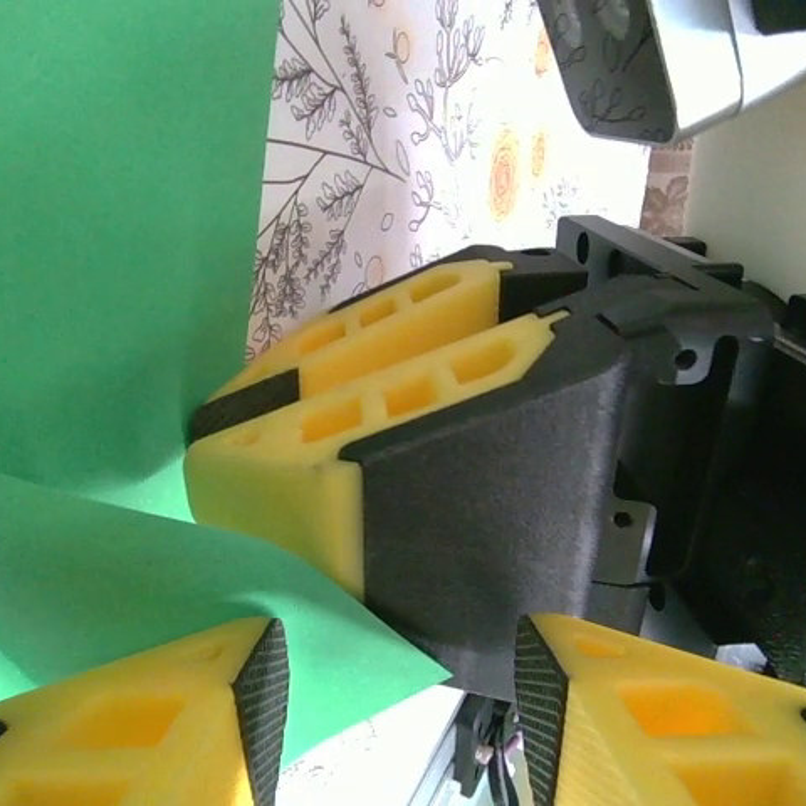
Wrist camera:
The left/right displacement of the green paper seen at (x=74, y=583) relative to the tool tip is 4.2 centimetres to the left.
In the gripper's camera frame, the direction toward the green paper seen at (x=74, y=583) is up.
